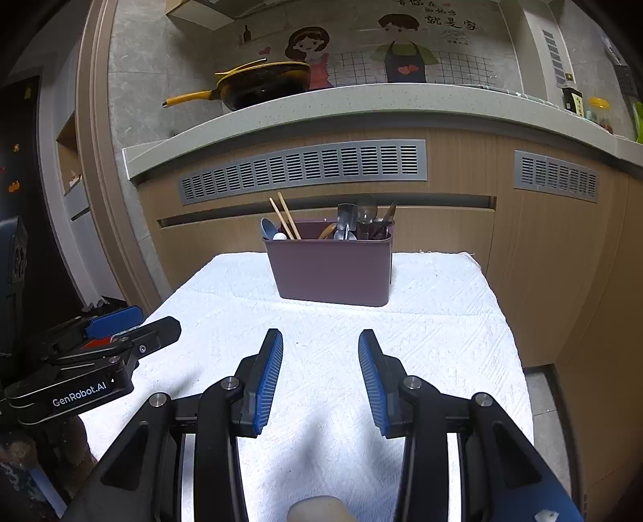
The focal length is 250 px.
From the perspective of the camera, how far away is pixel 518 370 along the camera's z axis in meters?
0.197

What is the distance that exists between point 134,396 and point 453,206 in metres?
0.634

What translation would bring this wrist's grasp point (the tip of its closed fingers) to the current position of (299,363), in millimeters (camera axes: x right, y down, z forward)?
(-26, 73, 154)

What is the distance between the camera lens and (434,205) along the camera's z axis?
1.468ft

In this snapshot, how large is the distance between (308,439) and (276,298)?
0.832 ft

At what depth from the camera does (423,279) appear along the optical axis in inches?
15.66

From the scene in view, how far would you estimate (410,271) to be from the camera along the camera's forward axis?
429 mm

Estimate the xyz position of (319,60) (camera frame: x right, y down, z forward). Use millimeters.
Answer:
(-1, -884, 748)

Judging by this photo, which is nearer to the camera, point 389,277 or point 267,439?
point 267,439

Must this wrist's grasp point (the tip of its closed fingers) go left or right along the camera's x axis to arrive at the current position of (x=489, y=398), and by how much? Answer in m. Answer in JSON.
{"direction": "right", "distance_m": 0.057}

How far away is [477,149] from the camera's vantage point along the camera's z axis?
1.176ft

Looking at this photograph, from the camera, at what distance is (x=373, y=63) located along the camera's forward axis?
28.05 inches

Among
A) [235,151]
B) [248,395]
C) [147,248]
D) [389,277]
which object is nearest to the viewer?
[248,395]

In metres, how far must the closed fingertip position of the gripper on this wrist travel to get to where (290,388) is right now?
0.155

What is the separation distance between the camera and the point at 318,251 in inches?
13.33

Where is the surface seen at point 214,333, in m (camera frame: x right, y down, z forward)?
(-0.161, 0.093, 0.347)

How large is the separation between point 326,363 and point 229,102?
767 mm

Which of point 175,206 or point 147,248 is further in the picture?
point 147,248

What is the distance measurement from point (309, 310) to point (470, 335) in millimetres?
235

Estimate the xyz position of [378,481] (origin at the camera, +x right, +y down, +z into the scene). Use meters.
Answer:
(0.049, 0.173, 0.146)

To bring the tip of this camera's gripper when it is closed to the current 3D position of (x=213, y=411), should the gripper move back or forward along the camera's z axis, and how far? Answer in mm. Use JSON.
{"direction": "back", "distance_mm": 66}

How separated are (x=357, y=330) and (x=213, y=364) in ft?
0.649

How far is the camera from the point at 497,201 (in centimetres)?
39.2

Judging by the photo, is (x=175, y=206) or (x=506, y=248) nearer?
(x=506, y=248)

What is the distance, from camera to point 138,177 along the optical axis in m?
0.573

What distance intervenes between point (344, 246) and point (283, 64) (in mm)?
581

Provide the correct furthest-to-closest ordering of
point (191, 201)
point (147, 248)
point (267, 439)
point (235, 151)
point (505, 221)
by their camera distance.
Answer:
point (147, 248)
point (191, 201)
point (235, 151)
point (505, 221)
point (267, 439)
